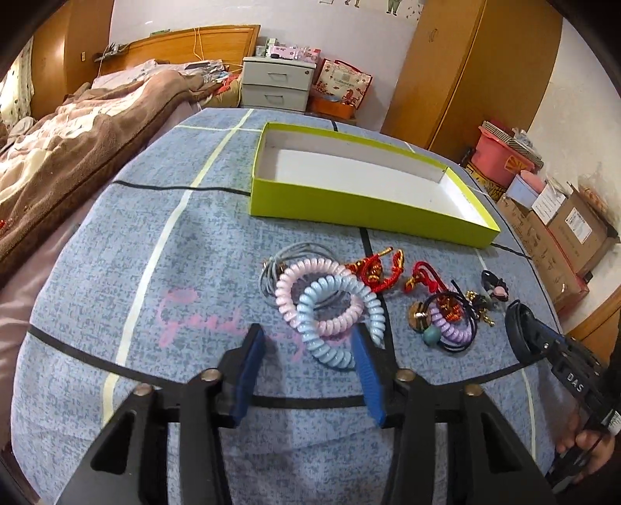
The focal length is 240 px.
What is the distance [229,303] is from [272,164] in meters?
0.168

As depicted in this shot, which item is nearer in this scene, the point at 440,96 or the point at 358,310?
the point at 358,310

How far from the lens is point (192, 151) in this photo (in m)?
0.236

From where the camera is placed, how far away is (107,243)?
0.440ft

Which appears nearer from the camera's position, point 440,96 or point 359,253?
point 359,253

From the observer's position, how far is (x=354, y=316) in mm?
139

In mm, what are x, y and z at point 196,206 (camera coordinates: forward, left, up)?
(178, 91, 51)

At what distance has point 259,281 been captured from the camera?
14.9cm

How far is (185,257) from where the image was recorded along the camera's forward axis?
0.478ft

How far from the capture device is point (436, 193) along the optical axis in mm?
290

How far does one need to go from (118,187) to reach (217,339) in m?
0.186

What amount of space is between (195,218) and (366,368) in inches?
6.24

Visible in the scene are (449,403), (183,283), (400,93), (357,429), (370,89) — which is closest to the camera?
(449,403)

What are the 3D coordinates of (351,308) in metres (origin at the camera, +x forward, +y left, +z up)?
(0.143, -0.027, -0.025)

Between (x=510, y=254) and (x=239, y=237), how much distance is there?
34.9cm

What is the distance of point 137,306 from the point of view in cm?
11.6

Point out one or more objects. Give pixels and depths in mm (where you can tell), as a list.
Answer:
- grey cord (280, 268)
- pink coil tie (285, 289)
- light blue coil hair tie (377, 320)
- empty lime-green box (349, 206): 179 mm
- brown blanket (58, 155)
- purple coil tie (451, 329)

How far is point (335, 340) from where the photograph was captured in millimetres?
132
